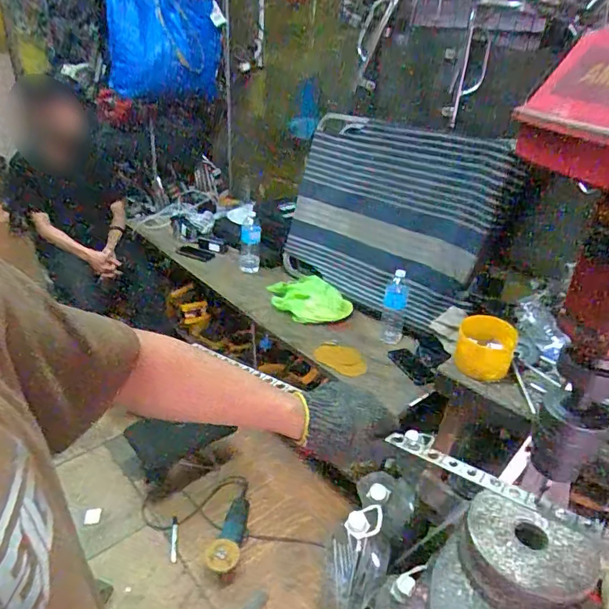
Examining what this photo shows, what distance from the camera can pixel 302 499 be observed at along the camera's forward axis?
5.316 feet

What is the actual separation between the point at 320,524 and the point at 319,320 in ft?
2.160

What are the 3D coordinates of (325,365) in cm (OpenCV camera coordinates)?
(6.9, 20.2, 160.9)

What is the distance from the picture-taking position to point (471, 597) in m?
0.495

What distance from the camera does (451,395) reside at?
1020 mm

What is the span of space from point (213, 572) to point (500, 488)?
3.771 ft

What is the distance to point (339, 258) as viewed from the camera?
1776 millimetres

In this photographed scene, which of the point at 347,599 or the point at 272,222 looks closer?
the point at 347,599

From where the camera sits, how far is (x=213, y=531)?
1.499 meters

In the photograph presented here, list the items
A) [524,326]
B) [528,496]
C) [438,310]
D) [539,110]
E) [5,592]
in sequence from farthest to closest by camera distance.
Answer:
[438,310], [524,326], [528,496], [539,110], [5,592]

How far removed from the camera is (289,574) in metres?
1.372

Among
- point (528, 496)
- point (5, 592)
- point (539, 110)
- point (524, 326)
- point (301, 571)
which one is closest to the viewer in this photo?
point (5, 592)

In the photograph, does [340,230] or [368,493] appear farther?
[340,230]

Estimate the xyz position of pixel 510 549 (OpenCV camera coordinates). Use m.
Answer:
(0.206, 0.245, 0.486)

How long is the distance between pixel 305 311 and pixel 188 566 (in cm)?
86.0

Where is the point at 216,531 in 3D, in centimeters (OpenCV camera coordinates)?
(-27.3, 70.1, 150.2)

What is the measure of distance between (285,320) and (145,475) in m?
0.689

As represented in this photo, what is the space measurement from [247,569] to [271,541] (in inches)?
4.60

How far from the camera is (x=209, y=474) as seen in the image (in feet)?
5.455

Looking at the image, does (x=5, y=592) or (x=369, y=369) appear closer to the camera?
(x=5, y=592)

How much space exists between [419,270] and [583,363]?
1163 mm

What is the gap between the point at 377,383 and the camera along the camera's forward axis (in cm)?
153.8

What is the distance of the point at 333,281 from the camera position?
1.804m
